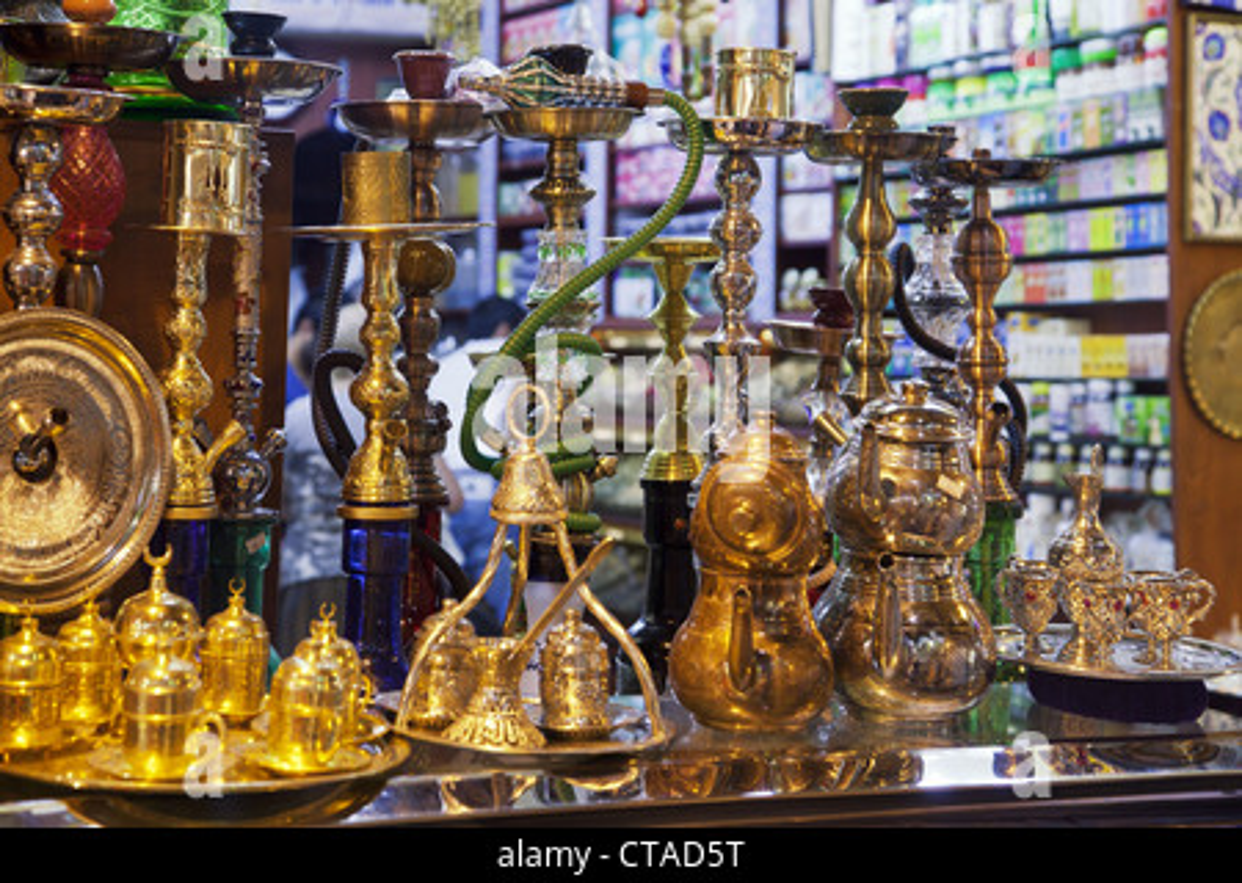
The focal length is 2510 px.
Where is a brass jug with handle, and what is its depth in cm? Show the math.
Position in the image: (906, 564)
Opposite edges: (903, 384), (909, 718)
Apparent span = sqrt((909 - 903)^2 + (718 - 384)^2) = 334 px
Actual span: about 29.0 cm
Distance = focal length * actual span / apparent span = 2510 * 29.0 / 334 = 217.9 cm
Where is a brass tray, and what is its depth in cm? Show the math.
Position in the image: (556, 746)
Opposite edges: (393, 729), (669, 740)
Apparent span = sqrt((669 - 393)^2 + (740 - 729)^2) = 276 px
Actual span: about 22.9 cm
Distance = focal length * actual span / apparent span = 2510 * 22.9 / 276 = 208.3 cm
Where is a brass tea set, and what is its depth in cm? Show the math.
Position in the image: (1099, 597)
Opposite edges: (1014, 558), (1177, 647)
Apparent span = sqrt((1177 - 1014)^2 + (647 - 558)^2) = 186 px
Actual span: about 16.8 cm
Distance = focal length * actual span / apparent span = 2510 * 16.8 / 186 = 226.7 cm
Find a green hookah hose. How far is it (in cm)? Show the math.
Position in the image: (578, 340)
Opposite edges: (489, 473), (694, 108)
Apparent span = sqrt((694 - 489)^2 + (473 - 108)^2) = 419 px
Actual span: about 37.6 cm
Distance = focal length * actual span / apparent span = 2510 * 37.6 / 419 = 225.2 cm
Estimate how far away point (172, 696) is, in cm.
192.2
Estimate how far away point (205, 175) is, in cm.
216.3
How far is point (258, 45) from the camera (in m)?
2.268
